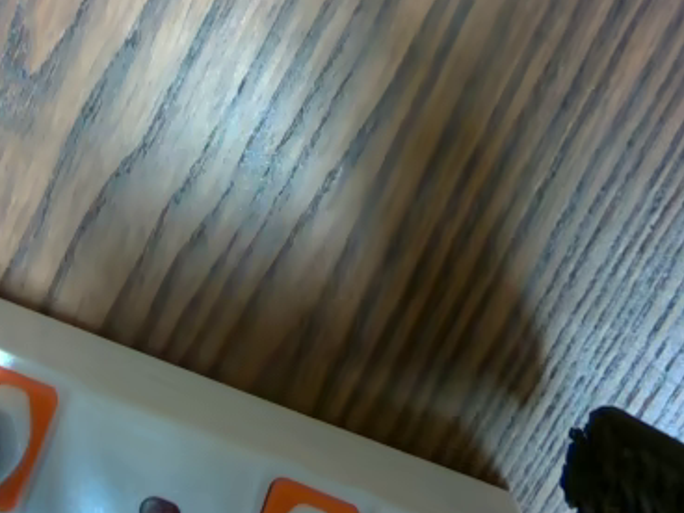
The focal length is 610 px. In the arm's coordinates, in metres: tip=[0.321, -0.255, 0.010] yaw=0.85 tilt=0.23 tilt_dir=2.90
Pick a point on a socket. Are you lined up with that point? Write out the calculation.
Socket: pixel (166, 460)
Going straight down, the gripper lands at: (303, 373)
Error right in the picture ≈ -0.021 m
Error up in the picture ≈ -0.006 m
Picture right, in the arm's axes = (cos(yaw), sin(yaw)) = (cos(0.85), sin(0.85)) = (0.660, 0.751)
Picture up, in the arm's axes = (-sin(yaw), cos(yaw)) = (-0.751, 0.660)
Move = error right × picture right + error up × picture up = -0.021 × (0.660, 0.751) + (-0.006) × (-0.751, 0.660) = (-0.009, -0.020) m
New position = tip + move = (0.321, -0.255) + (-0.009, -0.020) = (0.312, -0.275) m
Length of the move = √((-0.009)² + (-0.020)²) = 0.022 m
Lined up (within 0.02 m)? 0.022 ≥ 0.02, so no
